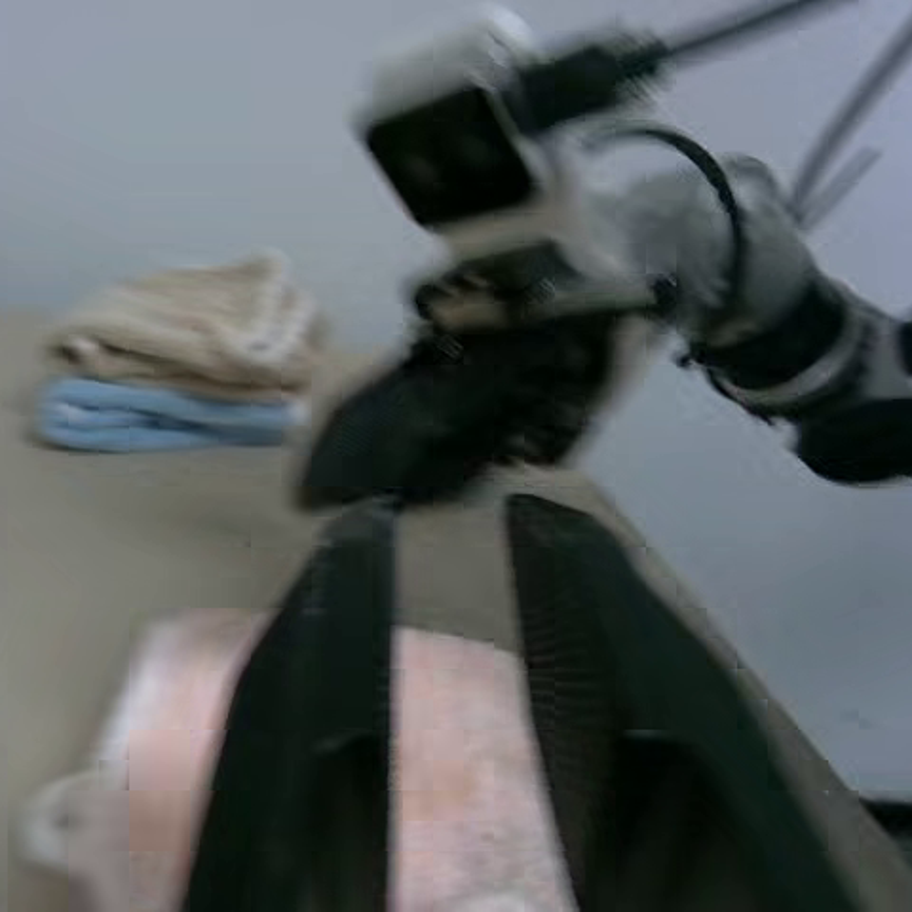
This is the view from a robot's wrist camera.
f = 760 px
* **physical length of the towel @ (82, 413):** 5.3 inches
